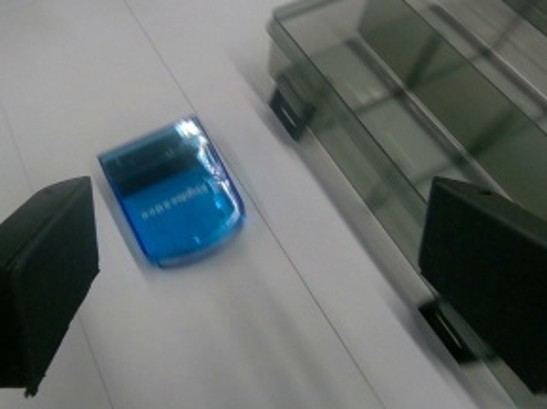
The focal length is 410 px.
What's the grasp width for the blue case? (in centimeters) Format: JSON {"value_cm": 4.7}
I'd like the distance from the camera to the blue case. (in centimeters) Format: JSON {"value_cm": 17.8}
